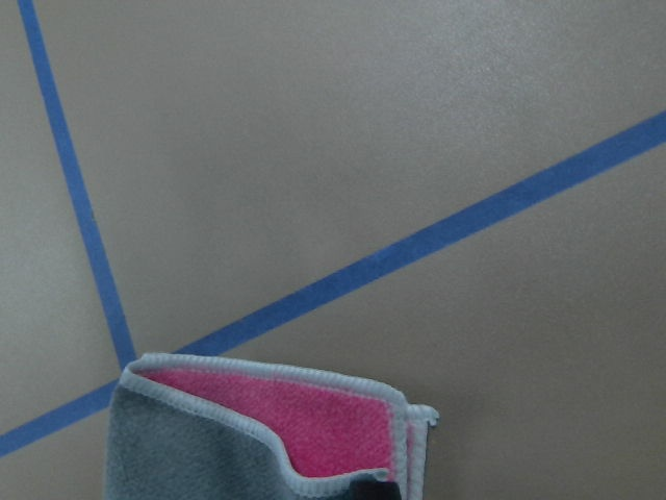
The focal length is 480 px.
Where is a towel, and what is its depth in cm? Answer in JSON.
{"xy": [188, 449], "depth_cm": 18.6}
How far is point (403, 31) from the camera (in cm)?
20.2
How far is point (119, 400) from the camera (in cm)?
19.4
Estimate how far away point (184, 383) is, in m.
0.192
